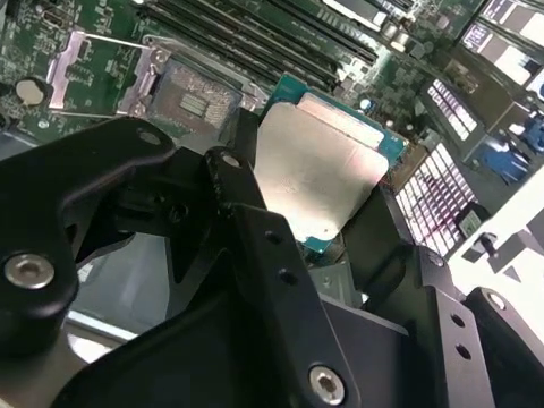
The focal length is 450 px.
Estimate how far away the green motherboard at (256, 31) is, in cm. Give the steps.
Physical span ≈ 32.7 cm
Opposite edges: (5, 31), (464, 31)
Apparent span = 464 - 5 = 459 px
Depth = focal length * physical span / apparent span = 450 * 32.7 / 459 = 32.1 cm
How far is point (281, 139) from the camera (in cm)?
13.6
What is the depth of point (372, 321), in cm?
9.0
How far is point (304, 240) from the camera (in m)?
0.156
